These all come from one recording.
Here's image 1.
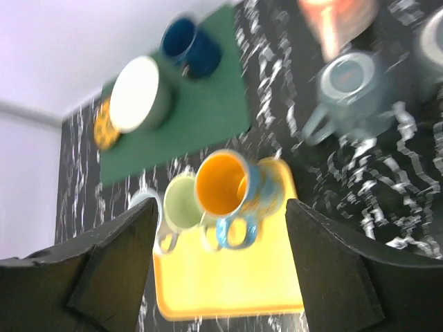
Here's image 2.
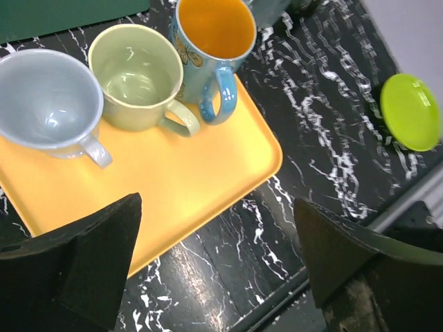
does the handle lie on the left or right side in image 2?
Left
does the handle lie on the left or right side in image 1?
Right
